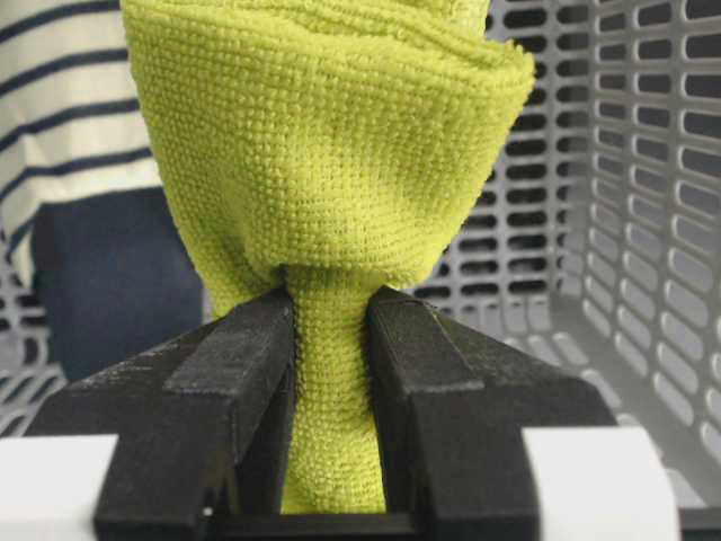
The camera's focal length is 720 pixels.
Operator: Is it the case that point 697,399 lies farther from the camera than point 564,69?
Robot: No.
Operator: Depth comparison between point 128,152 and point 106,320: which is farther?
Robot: point 106,320
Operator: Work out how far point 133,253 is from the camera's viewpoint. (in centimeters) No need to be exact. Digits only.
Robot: 32
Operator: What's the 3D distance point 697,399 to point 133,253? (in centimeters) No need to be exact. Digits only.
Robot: 25
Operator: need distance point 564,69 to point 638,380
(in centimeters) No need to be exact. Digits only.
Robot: 17
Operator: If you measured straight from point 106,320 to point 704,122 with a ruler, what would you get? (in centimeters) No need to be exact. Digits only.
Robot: 33
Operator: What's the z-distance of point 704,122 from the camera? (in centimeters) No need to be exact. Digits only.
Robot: 39
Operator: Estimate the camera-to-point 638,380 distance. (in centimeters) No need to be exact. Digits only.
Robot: 36
